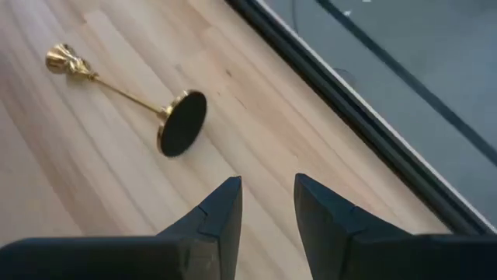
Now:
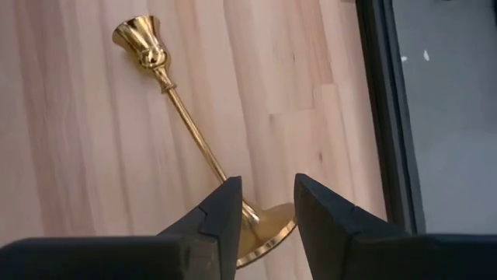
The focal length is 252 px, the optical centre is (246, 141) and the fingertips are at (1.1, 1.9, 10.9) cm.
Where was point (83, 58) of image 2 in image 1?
[40, 91]
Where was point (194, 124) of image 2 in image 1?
[122, 90]
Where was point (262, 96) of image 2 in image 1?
[163, 57]
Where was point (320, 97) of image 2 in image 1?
[208, 38]
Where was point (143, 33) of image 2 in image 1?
[58, 52]
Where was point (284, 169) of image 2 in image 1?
[204, 92]
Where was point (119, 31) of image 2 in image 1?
[46, 59]
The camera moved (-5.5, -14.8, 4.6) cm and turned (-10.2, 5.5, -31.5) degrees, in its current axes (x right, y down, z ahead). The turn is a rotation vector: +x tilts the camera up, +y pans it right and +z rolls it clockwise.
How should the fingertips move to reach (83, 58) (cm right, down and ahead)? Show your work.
Same point in image 1: (40, 91)
Lens distortion: small
With the camera's turn undone = (40, 91) rotated by (10.2, -5.5, 31.5) degrees = (56, -92)
Parallax in y = -92 − 58 = -150 px
Pixels from centre = -92 − 141 = -233 px
Depth = (focal length × move down − pixels from centre × move ahead) / parallax = (252 × (-14.8) − (-233) × 4.6) / (-150) = (-3729.6 − (-1071.8)) / (-150) = -2657.8 / (-150) = 17.7 cm
Right of the camera ≈ -11.6 cm
Down from the camera ≈ -5.9 cm
From the fingertips = (right, down, depth) − fingertips = (-11.6, -5.9, 17.7) − (1.1, 1.9, 10.9) = (-12.7, -7.8, 6.8) cm
Between the fingers? no
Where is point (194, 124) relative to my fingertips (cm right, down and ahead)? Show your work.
Same point in image 1: (122, 90)
Lens distortion: small
With the camera's turn undone = (122, 90) rotated by (10.2, -5.5, 31.5) degrees = (145, -34)
Parallax in y = -34 − 124 = -158 px
Pixels from centre = -34 − 141 = -175 px
Depth = (focal length × move down − pixels from centre × move ahead) / parallax = (252 × (-14.8) − (-175) × 4.6) / (-158) = (-3729.6 − (-805)) / (-158) = -2924.6 / (-158) = 18.5 cm
Right of the camera = (x − centre x) × depth / focal length = (194 − 246) × 18.5 / 252 = -3.8 cm
Down from the camera = (y − centre y) × depth / focal length = (124 − 141) × 18.5 / 252 = -1.2 cm
From the fingertips = (right, down, depth) − fingertips = (-3.8, -1.2, 18.5) − (1.1, 1.9, 10.9) = (-4.9, -3.1, 7.6) cm
Between the fingers? no
